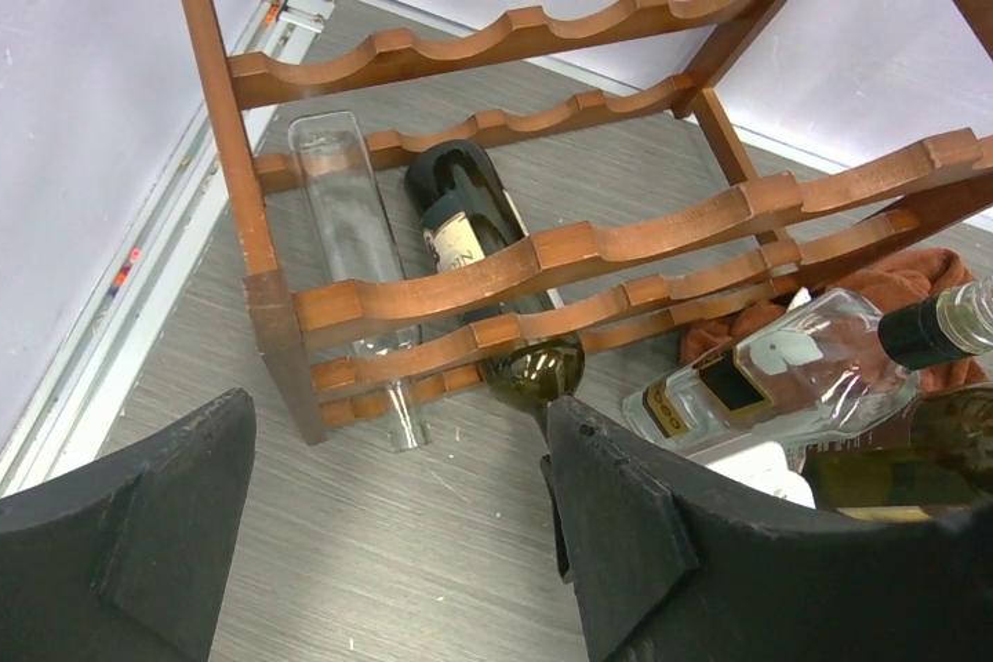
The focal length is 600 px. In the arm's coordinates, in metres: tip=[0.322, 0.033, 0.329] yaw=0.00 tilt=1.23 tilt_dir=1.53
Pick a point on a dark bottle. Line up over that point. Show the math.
Dark bottle: at (472, 224)
Where the gripper would land: (356, 506)
Offset right in the picture: about 0.070 m
Offset up in the picture: about 0.182 m
Picture right, in the arm's axes = (cos(yaw), sin(yaw)) = (cos(0.00), sin(0.00)) = (1.000, 0.000)
Picture up, in the arm's axes = (-sin(yaw), cos(yaw)) = (0.000, 1.000)
Move = offset right * picture right + offset up * picture up = 0.070 * (1.000, 0.000) + 0.182 * (0.000, 1.000) = (0.070, 0.182) m
Goal = tip + move = (0.322, 0.033) + (0.070, 0.182) = (0.392, 0.215) m
Distance to move = sqrt(0.070^2 + 0.182^2) = 0.195 m
Already lined up (within 0.02 m)? 0.195 >= 0.02, so no
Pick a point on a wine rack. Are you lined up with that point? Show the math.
Wine rack: at (935, 175)
Where the gripper would land: (356, 506)
Offset right in the picture: about 0.249 m
Offset up in the picture: about 0.127 m
Picture right, in the arm's axes = (cos(yaw), sin(yaw)) = (cos(0.00), sin(0.00)) = (1.000, 0.000)
Picture up, in the arm's axes = (-sin(yaw), cos(yaw)) = (0.000, 1.000)
Move = offset right * picture right + offset up * picture up = 0.249 * (1.000, 0.000) + 0.127 * (0.000, 1.000) = (0.249, 0.127) m
Goal = tip + move = (0.322, 0.033) + (0.249, 0.127) = (0.571, 0.160) m
Distance to move = sqrt(0.249^2 + 0.127^2) = 0.280 m
Lined up (within 0.02 m)? 0.280 >= 0.02, so no
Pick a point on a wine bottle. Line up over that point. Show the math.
Wine bottle: at (801, 385)
Where the gripper would land: (356, 506)
Offset right in the picture: about 0.218 m
Offset up in the picture: about 0.047 m
Picture right, in the arm's axes = (cos(yaw), sin(yaw)) = (cos(0.00), sin(0.00)) = (1.000, 0.000)
Picture up, in the arm's axes = (-sin(yaw), cos(yaw)) = (0.000, 1.000)
Move = offset right * picture right + offset up * picture up = 0.218 * (1.000, 0.000) + 0.047 * (0.000, 1.000) = (0.218, 0.047) m
Goal = tip + move = (0.322, 0.033) + (0.218, 0.047) = (0.540, 0.080) m
Distance to move = sqrt(0.218^2 + 0.047^2) = 0.223 m
Already lined up (within 0.02 m)? 0.223 >= 0.02, so no
